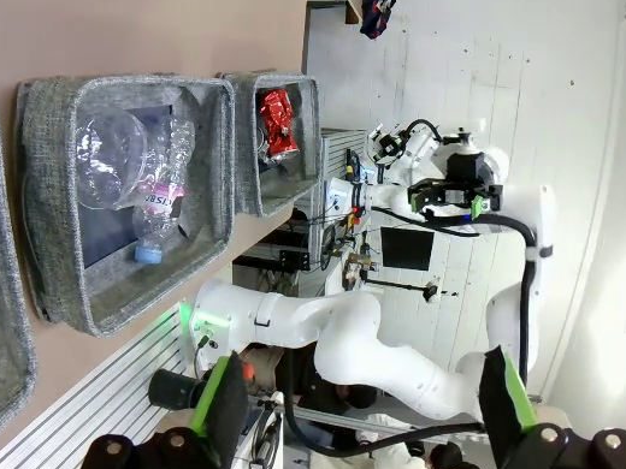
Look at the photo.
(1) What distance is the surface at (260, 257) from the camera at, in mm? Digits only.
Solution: 2157
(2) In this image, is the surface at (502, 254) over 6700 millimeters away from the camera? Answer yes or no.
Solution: no
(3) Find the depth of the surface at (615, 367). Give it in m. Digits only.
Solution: 2.408
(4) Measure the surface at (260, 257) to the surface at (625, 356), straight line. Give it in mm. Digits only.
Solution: 2427
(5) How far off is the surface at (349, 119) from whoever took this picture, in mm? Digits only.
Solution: 3513
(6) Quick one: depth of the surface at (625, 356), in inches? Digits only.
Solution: 90.1
